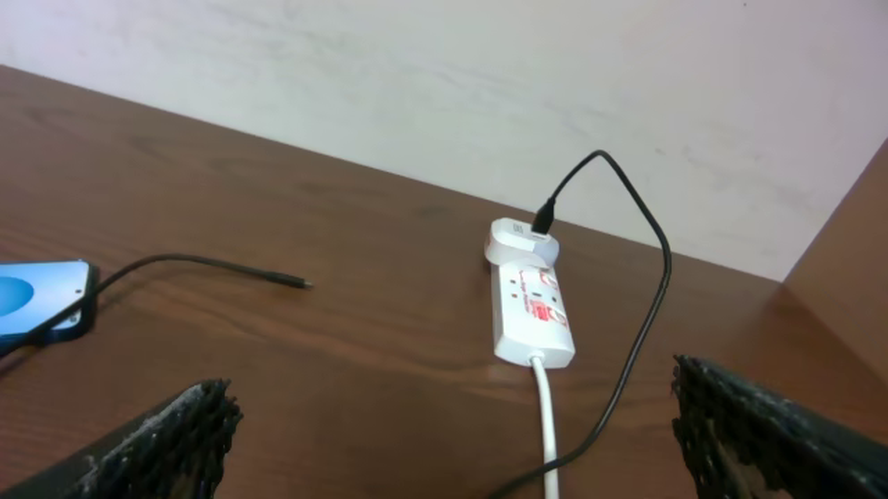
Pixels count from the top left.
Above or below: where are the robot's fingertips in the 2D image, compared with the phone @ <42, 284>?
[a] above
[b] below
[b] below
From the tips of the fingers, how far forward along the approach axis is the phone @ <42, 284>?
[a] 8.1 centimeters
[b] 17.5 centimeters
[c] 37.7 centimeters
[b] 17.5 centimeters
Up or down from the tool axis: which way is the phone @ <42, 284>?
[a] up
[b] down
[b] down
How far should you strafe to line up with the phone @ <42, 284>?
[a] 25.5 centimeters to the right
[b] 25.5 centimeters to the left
[b] 25.5 centimeters to the left
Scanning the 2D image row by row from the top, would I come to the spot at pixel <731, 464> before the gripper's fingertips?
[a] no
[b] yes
[a] no
